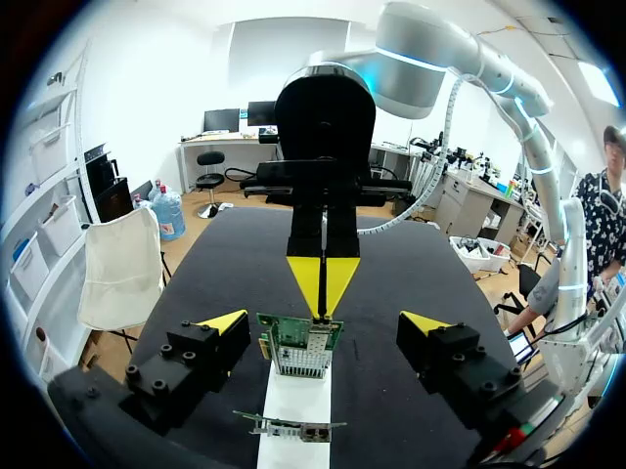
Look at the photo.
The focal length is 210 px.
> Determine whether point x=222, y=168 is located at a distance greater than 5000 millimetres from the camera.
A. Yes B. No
B.
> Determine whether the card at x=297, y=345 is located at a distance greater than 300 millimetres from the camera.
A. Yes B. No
B.
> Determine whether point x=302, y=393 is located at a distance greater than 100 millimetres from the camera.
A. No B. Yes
B.
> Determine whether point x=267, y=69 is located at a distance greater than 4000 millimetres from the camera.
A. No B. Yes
A.
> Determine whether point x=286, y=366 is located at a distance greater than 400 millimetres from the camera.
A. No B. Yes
A.
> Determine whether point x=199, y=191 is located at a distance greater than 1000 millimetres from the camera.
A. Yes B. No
A.
